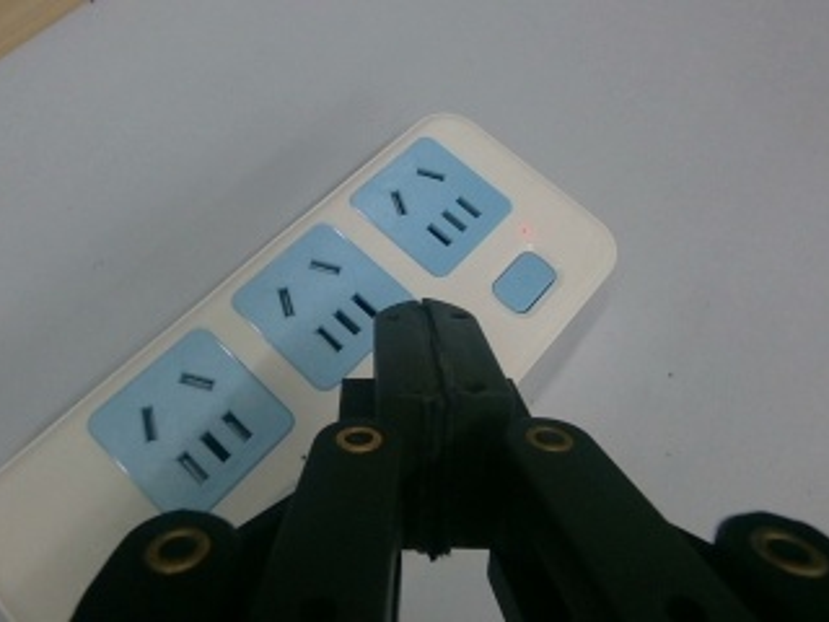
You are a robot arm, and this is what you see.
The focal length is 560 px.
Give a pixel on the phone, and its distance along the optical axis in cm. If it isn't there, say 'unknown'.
unknown
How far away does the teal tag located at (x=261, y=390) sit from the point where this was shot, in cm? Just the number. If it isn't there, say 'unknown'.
unknown
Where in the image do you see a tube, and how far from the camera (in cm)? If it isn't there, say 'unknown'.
unknown
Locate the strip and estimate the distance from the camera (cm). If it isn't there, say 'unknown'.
(x=143, y=377), 13 centimetres
